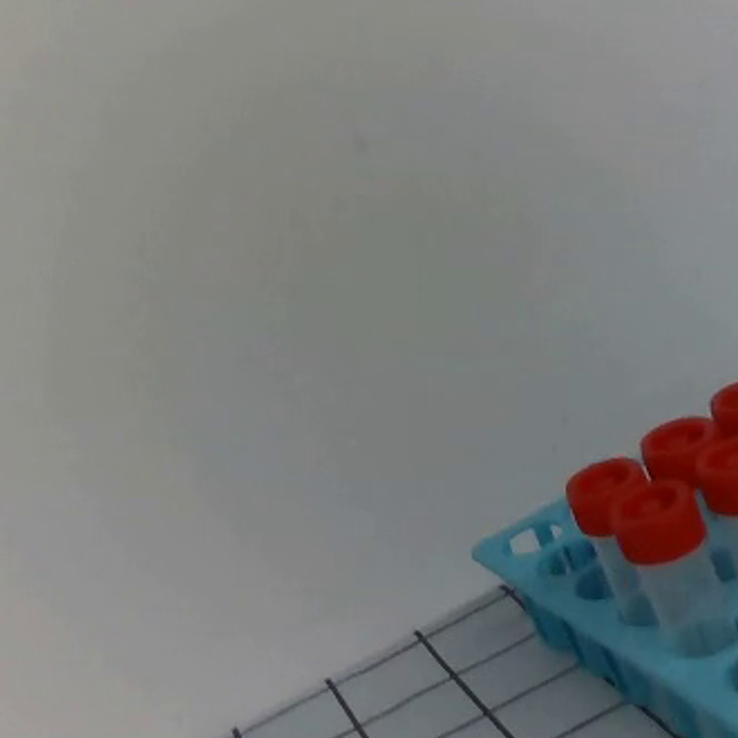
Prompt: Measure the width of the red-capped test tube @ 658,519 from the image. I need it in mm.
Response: 26 millimeters

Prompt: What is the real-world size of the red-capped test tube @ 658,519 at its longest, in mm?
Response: 66 millimeters

